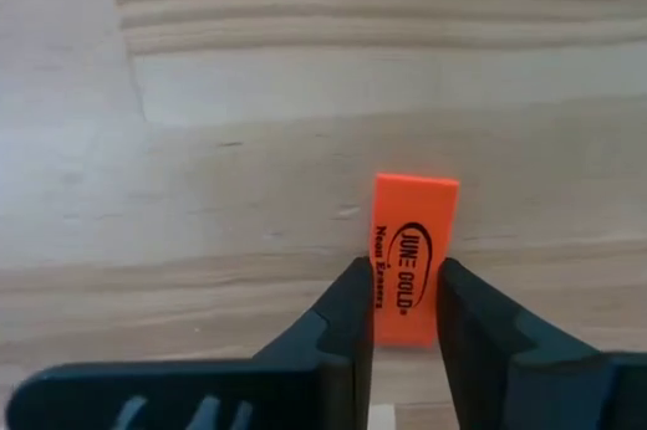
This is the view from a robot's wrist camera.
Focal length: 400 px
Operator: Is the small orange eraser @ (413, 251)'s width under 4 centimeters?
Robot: yep
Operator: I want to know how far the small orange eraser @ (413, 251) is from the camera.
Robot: The camera is separated from the small orange eraser @ (413, 251) by 3.9 inches.
